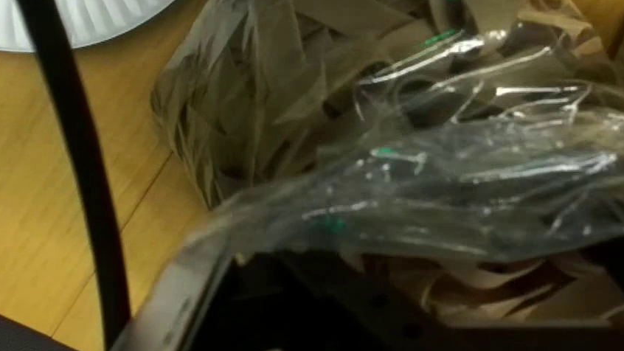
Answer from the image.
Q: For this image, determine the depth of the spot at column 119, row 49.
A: around 26.8 centimeters
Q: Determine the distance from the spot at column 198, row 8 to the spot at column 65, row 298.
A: around 21.2 centimeters
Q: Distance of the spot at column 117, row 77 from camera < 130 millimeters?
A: no
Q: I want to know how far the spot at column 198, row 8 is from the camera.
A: around 24.9 centimeters
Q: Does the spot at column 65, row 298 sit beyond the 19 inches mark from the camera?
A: no
